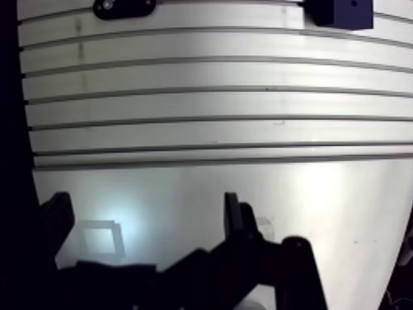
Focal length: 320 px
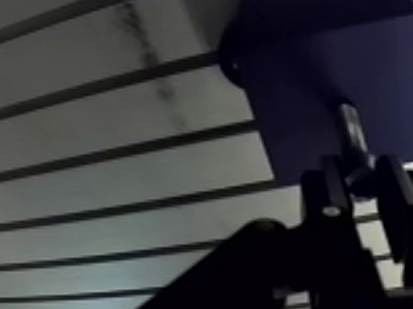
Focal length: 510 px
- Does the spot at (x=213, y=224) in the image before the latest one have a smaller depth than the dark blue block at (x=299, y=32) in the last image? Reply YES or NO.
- NO
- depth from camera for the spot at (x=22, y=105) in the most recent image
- 31.9 cm
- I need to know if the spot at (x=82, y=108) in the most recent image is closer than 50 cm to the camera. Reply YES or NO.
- YES
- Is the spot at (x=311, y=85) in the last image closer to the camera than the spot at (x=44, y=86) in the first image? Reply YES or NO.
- YES
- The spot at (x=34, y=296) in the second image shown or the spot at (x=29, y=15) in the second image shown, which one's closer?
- the spot at (x=29, y=15) in the second image shown
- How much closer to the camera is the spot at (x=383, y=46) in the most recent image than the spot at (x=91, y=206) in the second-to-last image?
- 37.5 cm
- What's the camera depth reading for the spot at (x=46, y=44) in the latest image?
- 28.1 cm
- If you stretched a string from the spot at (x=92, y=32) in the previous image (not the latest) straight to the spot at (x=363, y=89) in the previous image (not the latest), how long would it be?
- 49.2 cm
